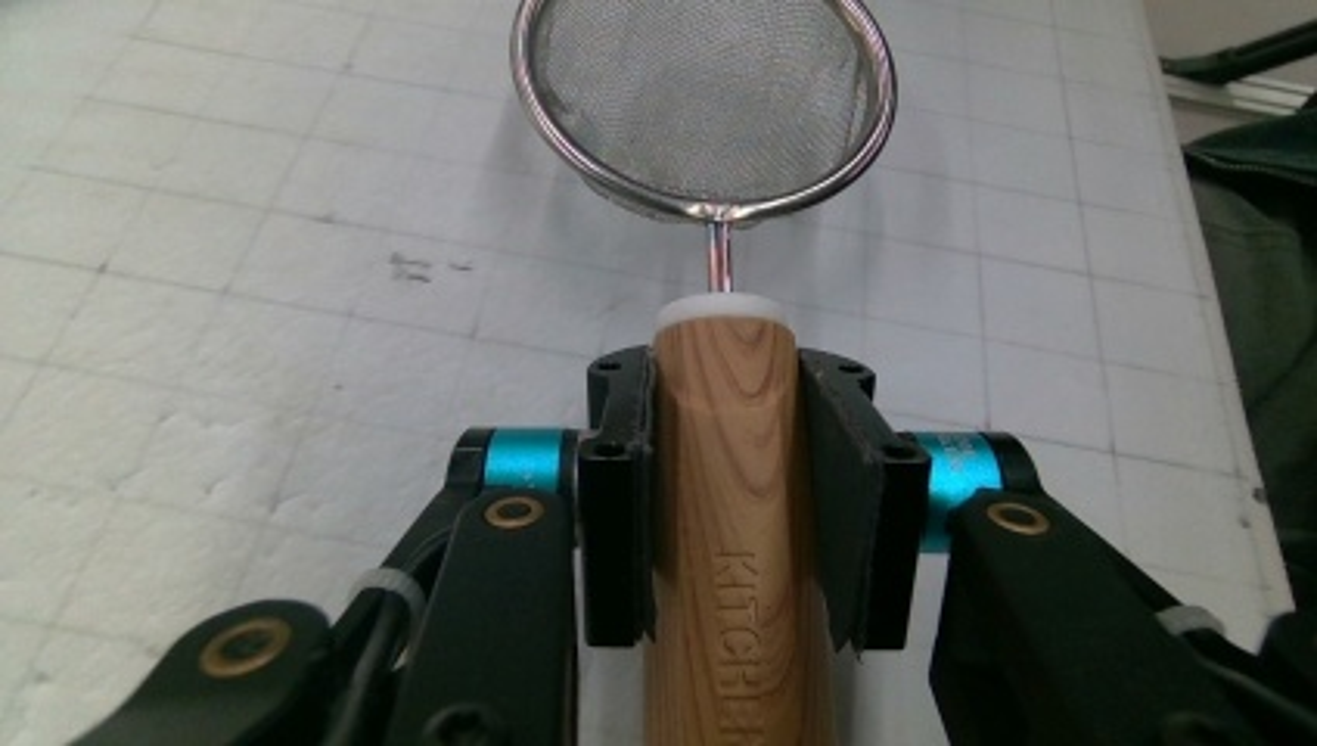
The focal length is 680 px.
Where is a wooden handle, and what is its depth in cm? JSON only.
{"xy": [737, 691], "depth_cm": 6.9}
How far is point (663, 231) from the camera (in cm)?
13.7
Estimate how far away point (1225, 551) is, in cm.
11.6
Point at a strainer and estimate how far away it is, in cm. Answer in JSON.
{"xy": [709, 104], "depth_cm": 11.5}
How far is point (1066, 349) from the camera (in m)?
0.131
